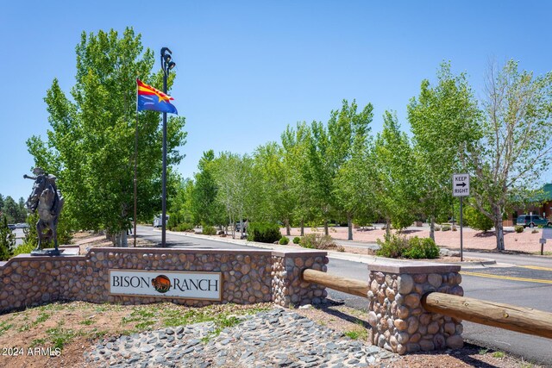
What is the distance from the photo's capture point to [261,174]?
153 feet

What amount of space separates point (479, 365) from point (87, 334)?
25.5ft

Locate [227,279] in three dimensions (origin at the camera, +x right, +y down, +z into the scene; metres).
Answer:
(-1.24, 2.44, 11.64)

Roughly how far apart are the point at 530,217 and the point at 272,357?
5628cm

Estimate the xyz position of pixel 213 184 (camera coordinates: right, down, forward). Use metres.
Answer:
(-7.09, 0.10, 51.72)

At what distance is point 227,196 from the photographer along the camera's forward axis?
4356 centimetres

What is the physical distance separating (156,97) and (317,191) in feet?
72.2

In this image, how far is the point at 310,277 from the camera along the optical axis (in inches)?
388

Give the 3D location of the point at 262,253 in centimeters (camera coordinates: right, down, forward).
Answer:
(-34, 176, 1148)

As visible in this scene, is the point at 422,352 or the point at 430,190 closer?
the point at 422,352

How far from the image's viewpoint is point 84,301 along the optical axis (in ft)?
42.0

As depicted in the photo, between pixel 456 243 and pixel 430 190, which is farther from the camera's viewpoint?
pixel 456 243

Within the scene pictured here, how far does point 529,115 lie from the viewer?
86.2 ft

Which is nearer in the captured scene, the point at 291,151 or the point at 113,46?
the point at 113,46

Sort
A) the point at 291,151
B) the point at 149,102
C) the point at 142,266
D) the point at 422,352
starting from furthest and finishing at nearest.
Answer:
the point at 291,151 > the point at 149,102 > the point at 142,266 > the point at 422,352

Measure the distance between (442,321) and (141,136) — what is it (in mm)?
21751

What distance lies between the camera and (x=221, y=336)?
909cm

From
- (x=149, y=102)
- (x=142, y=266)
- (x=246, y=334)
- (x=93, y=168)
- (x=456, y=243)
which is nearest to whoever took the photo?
(x=246, y=334)

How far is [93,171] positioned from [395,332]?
2025 cm

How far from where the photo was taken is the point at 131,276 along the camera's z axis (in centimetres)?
1235

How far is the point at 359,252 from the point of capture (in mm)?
24094

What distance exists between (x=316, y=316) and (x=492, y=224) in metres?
38.5

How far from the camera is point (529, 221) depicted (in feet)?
180
